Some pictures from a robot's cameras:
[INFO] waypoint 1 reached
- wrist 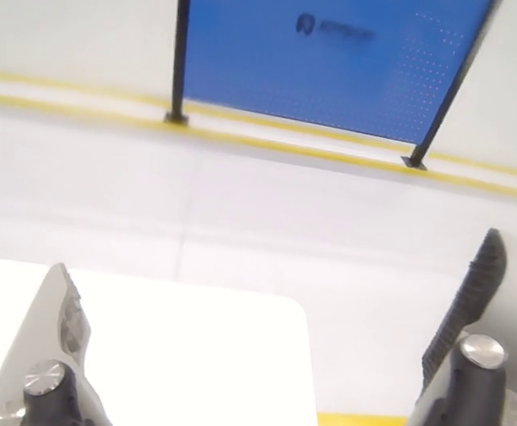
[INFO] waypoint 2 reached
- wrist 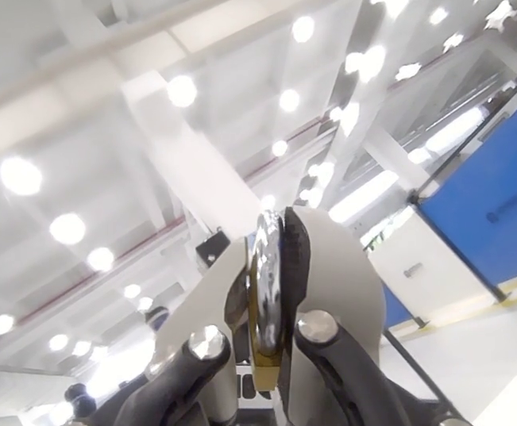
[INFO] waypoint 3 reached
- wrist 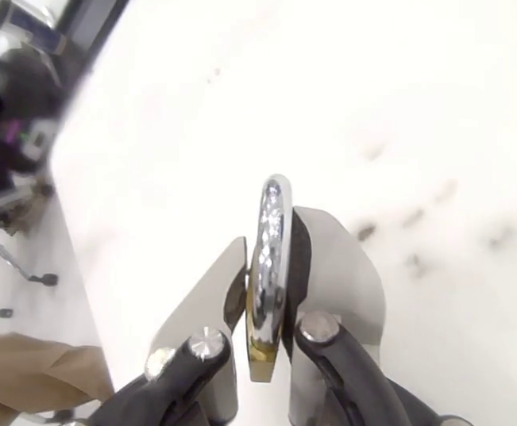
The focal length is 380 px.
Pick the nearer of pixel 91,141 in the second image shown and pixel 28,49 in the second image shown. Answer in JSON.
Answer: {"answer": "pixel 28,49 in the second image shown"}
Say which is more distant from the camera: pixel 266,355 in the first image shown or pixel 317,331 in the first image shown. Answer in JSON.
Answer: {"answer": "pixel 317,331 in the first image shown"}
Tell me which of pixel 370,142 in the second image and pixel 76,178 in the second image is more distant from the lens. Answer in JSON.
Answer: {"answer": "pixel 370,142 in the second image"}
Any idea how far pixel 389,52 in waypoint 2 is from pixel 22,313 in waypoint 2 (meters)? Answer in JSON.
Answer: {"answer_m": 4.70}
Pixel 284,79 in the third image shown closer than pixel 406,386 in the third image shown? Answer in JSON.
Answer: {"answer": false}
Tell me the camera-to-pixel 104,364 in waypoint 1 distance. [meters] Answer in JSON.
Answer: {"answer_m": 0.37}
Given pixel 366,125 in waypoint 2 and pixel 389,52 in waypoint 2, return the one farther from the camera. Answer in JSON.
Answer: {"answer": "pixel 366,125 in waypoint 2"}
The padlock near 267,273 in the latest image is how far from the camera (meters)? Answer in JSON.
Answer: {"answer_m": 0.09}
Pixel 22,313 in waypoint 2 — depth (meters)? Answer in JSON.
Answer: {"answer_m": 4.11}
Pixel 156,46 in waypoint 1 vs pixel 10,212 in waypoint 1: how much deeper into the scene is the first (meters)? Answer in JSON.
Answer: {"answer_m": 0.59}
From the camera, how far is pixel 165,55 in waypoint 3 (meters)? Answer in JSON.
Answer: {"answer_m": 0.29}
